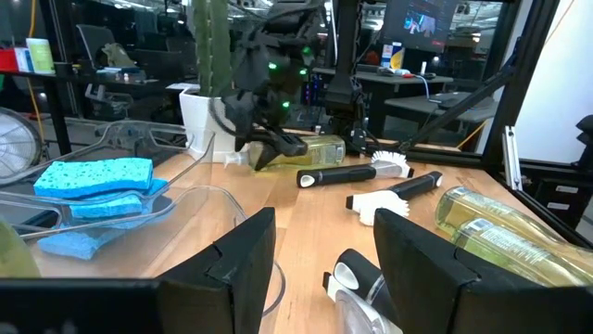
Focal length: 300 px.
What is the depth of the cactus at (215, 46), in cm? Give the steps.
Real span ≈ 6.1 cm
Edges: (197, 48), (229, 46)
Apparent span = √((229 − 197)² + (48 − 46)²) = 32 px
Depth = focal length × real span / apparent span = 300 × 6.1 / 32 = 57.2 cm
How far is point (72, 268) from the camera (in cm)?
31.8
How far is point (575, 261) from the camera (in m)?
0.322
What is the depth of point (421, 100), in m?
1.497
